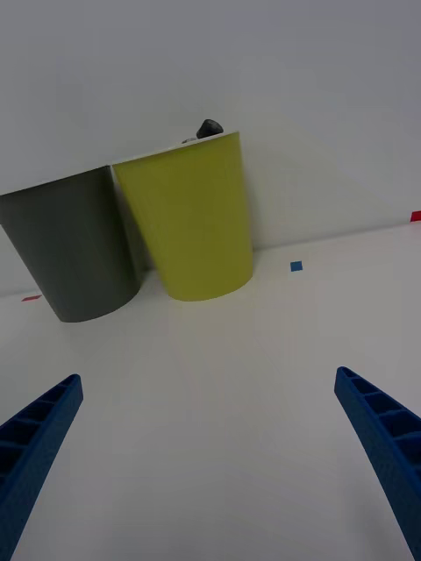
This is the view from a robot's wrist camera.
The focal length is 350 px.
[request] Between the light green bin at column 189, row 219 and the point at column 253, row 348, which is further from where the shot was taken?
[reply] light green bin at column 189, row 219
